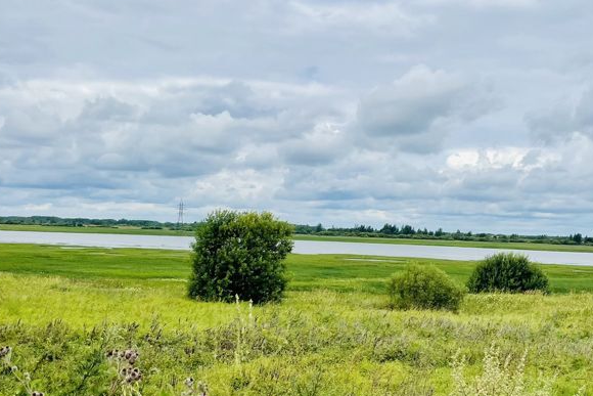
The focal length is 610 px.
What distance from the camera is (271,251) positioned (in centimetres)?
2446

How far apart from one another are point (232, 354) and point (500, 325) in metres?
9.87

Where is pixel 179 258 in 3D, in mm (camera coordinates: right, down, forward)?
(-12315, 6383, 65106)

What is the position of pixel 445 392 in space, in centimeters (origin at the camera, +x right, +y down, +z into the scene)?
(256, 334, 1055)

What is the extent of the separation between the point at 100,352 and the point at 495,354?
12.7ft

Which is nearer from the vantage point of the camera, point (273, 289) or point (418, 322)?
point (418, 322)

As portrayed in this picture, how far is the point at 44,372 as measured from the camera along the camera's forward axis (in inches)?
404

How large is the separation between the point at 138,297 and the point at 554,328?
14.2 meters

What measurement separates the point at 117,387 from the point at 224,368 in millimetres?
6860

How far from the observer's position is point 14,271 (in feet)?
131

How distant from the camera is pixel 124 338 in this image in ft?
41.5

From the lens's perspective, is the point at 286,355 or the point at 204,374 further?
the point at 286,355

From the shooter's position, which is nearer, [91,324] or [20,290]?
[91,324]

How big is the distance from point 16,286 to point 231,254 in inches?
308

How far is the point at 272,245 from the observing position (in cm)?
2468

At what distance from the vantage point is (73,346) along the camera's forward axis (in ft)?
39.9

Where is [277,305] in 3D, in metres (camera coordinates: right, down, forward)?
(-0.67, 3.88, 22.24)

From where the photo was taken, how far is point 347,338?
1563cm

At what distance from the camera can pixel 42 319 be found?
51.3 ft

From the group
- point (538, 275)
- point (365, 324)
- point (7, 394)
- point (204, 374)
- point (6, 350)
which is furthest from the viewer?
point (538, 275)

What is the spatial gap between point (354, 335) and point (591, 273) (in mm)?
56748

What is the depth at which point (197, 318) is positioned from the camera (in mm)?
17431

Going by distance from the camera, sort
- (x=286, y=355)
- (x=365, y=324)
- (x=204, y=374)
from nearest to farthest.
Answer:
(x=204, y=374) < (x=286, y=355) < (x=365, y=324)
